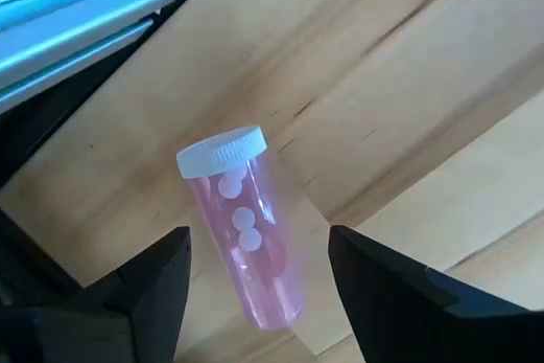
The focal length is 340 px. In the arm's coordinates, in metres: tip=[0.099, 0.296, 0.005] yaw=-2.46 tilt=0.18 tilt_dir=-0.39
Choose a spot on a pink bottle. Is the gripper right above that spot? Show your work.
Pink bottle: at (242, 239)
Spot straight below the gripper: (265, 227)
Error right in the image ≈ -0.008 m
Error up in the image ≈ -0.004 m
Image right, in the arm's axes = (cos(yaw), sin(yaw)) = (cos(-2.46), sin(-2.46)) = (-0.777, -0.630)
Image up, in the arm's axes = (-sin(yaw), cos(yaw)) = (0.630, -0.777)
Move = error right · image right + error up · image up = -0.008 · (-0.777, -0.630) + (-0.004) · (0.630, -0.777) = (0.004, 0.008) m
Goal = tip + move = (0.099, 0.296) + (0.004, 0.008) = (0.103, 0.304) m
Distance to move = √(0.004² + 0.008²) = 0.009 m
Lined up (within 0.02 m)? 0.009 < 0.02, so yes
